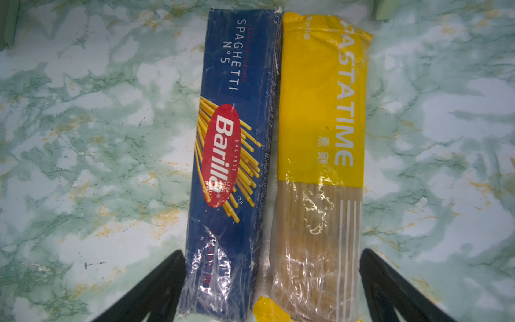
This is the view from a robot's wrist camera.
the yellow bag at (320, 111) lateral displacement from the fingertips:
44mm right
the Barilla box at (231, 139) lateral displacement from the fingertips:
33mm left
axial distance tip to the Barilla box:
83mm
axial distance tip to the yellow bag:
93mm
